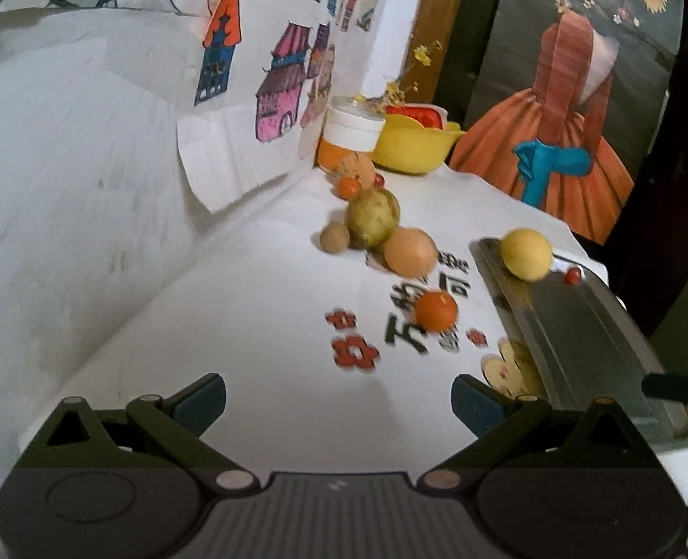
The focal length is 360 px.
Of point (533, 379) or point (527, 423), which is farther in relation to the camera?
point (533, 379)

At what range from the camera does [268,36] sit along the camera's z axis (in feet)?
0.730

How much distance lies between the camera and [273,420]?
0.166 m

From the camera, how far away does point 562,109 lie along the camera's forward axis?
2.511 ft

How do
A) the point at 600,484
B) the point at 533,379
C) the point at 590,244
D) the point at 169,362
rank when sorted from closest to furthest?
1. the point at 600,484
2. the point at 169,362
3. the point at 533,379
4. the point at 590,244

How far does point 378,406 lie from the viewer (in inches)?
7.49

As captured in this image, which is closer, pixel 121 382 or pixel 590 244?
pixel 121 382

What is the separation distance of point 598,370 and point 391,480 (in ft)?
1.029

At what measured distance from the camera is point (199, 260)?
255 millimetres

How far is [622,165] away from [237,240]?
1114mm

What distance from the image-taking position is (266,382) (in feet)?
0.606

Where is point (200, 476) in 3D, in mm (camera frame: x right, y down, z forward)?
(-29, 39, 59)

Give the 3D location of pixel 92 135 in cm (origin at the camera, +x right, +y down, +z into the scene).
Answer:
(-11.6, -6.8, 12.4)

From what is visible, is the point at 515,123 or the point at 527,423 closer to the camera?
the point at 527,423

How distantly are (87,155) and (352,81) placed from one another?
537mm

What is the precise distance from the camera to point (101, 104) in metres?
0.121

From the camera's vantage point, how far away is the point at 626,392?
0.244 meters

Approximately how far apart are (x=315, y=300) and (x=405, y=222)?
0.671 ft

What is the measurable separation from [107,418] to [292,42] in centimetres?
30.2

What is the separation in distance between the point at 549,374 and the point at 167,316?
0.271m

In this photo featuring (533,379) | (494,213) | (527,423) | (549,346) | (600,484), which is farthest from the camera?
(494,213)

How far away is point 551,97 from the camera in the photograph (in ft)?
2.480

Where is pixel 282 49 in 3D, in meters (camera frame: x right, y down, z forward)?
(-0.051, -0.192, 0.248)
